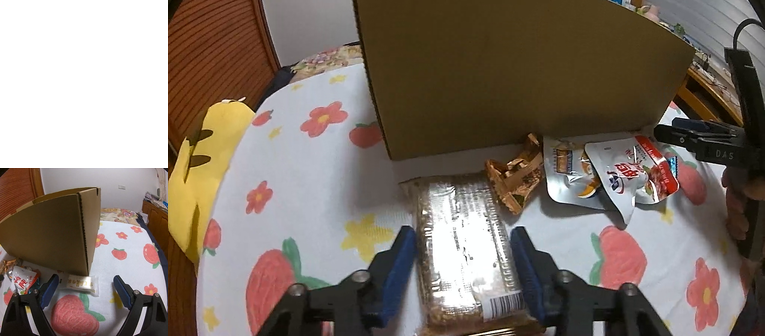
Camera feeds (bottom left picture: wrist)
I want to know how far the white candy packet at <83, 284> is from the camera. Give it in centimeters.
about 11.0 cm
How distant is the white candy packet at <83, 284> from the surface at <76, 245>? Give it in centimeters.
about 6.3 cm
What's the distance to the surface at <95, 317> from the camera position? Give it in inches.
about 3.3 in
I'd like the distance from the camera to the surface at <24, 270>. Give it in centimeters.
about 13.3 cm
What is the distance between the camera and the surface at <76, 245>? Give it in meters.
about 0.078 m
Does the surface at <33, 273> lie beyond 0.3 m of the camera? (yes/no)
no
